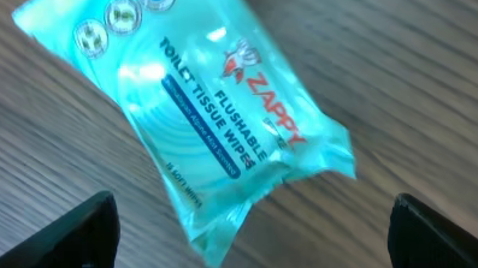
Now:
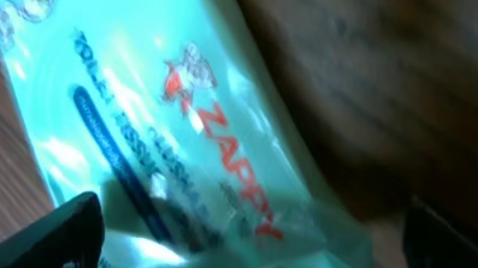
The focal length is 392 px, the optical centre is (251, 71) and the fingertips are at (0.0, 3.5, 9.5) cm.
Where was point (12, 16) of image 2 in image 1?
[98, 31]
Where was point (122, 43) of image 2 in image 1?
[194, 43]
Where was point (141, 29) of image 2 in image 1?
[208, 33]
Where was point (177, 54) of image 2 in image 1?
[232, 47]
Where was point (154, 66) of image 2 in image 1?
[217, 56]
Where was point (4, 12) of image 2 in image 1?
[88, 29]
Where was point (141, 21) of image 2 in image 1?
[207, 28]
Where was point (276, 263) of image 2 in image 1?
[304, 156]
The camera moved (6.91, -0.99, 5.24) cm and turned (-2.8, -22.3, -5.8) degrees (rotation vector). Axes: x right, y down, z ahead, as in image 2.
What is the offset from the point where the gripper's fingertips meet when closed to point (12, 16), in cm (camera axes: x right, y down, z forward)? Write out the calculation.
In image 1: (98, 31)
Lens distortion: small
Corrected for the turn = (98, 31) rotated by (2.8, 22.3, 5.8) degrees = (262, 8)
Disparity in x = 262 − 12 = 250 px
Pixels from centre = 262 − 251 = 11 px
Depth = (focal length × move right − pixels from centre × move ahead) ÷ disparity = (392 × 6.91 − 11 × 5.24) ÷ 250 = (2708.72 − 57.64) ÷ 250 = 2651.08 ÷ 250 = 10.6 cm
Right of the camera = (x − centre x) × depth ÷ focal length = (12 − 251) × 10.6 ÷ 392 = -6.5 cm
Down from the camera = (y − centre y) × depth ÷ focal length = (16 − 71) × 10.6 ÷ 392 = -1.5 cm
From the fingertips = (right, down, depth) − fingertips = (-6.5, -1.5, 10.6) − (0.0, 3.5, 9.5) = (-6.5, -5.0, 1.1) cm
If I closed now, would that point be between the fingertips? no
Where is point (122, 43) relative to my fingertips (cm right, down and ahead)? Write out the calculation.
In image 1: (194, 43)
Lens distortion: small
Corrected for the turn = (194, 43) rotated by (2.8, 22.3, 5.8) degrees = (353, 25)
Disparity in x = 353 − 122 = 231 px
Pixels from centre = 353 − 251 = 102 px
Depth = (focal length × move right − pixels from centre × move ahead) ÷ disparity = (392 × 6.91 − 102 × 5.24) ÷ 231 = (2708.72 − 534.48) ÷ 231 = 2174.24 ÷ 231 = 9.4 cm
Right of the camera = (x − centre x) × depth ÷ focal length = (122 − 251) × 9.4 ÷ 392 = -3.1 cm
Down from the camera = (y − centre y) × depth ÷ focal length = (43 − 71) × 9.4 ÷ 392 = -0.7 cm
From the fingertips = (right, down, depth) − fingertips = (-3.1, -0.7, 9.4) − (0.0, 3.5, 9.5) = (-3.1, -4.2, -0.1) cm
If I closed now, would that point be between the fingertips? no
